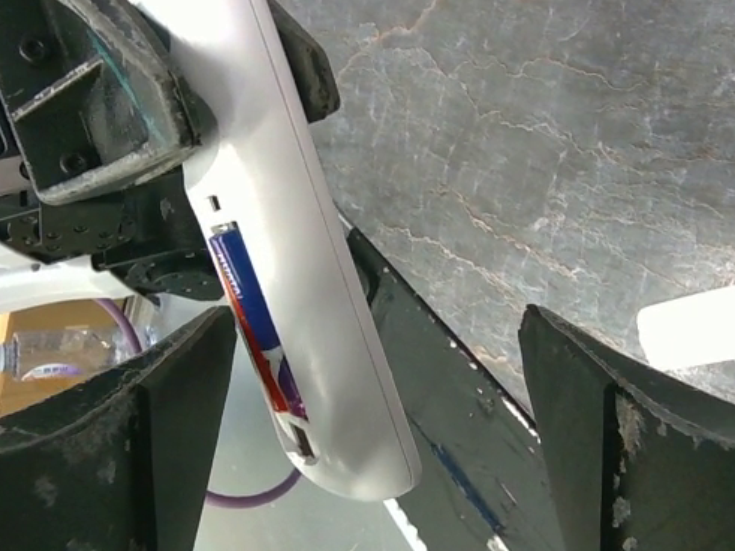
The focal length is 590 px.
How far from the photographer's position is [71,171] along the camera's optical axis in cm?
15.2

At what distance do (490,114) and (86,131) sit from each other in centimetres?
22.4

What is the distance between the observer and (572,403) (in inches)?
4.35

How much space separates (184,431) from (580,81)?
0.805 feet

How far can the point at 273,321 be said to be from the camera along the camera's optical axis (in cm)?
11.9

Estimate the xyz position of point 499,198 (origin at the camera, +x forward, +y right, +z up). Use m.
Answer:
(0.316, 0.072, 0.042)

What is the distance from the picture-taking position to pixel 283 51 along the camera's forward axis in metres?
0.11

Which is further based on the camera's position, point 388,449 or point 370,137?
point 370,137

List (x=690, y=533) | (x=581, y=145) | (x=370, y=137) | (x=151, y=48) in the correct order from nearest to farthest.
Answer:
(x=690, y=533), (x=151, y=48), (x=581, y=145), (x=370, y=137)

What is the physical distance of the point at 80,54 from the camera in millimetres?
142

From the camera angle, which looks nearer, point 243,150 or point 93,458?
point 93,458

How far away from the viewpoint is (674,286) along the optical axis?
0.24 metres

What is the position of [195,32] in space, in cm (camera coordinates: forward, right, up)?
(10.6, -3.2, 4.5)

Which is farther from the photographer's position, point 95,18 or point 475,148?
point 475,148

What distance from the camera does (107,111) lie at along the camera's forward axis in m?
0.13

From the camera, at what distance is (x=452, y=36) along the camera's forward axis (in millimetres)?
343

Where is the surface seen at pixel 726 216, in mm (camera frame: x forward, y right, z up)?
(225, 142, 23)

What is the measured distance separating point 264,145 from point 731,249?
20.0 centimetres

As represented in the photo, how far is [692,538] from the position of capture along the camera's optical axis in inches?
2.76

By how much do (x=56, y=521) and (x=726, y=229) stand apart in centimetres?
24.1

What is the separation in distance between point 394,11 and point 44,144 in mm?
293

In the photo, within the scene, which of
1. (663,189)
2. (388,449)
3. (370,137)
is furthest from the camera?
(370,137)

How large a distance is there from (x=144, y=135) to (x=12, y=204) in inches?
8.07
